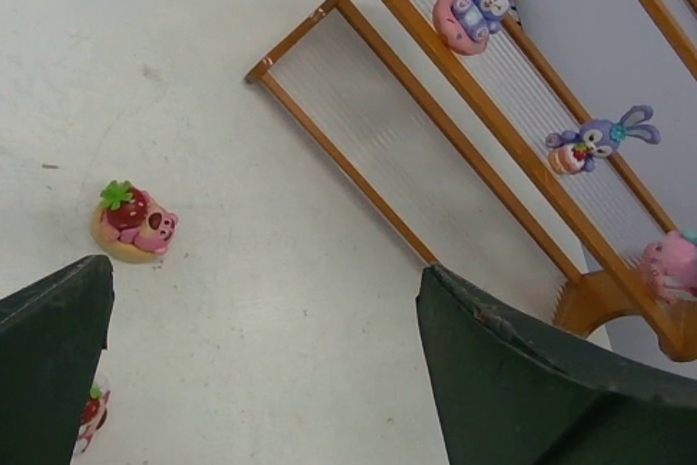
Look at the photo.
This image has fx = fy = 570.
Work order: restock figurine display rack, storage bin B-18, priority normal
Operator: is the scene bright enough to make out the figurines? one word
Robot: Yes
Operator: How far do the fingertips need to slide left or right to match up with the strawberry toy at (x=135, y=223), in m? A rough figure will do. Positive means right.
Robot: -0.10
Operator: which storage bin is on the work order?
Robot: Bin B-18
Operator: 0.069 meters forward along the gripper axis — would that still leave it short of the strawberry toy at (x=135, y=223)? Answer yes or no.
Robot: yes
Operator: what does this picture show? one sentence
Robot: A gripper's view of small cartoon animal figurines, some on a pale surface and some on a wooden rack.
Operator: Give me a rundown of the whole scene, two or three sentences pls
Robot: A dark two-finger gripper is over a pale, slightly scuffed surface with a pink bear figurine holding a strawberry and another small figurine partly hidden by the left finger. At the upper right is a wooden-framed rack with ribbed clear panels, holding a few more pink and purple character figurines.
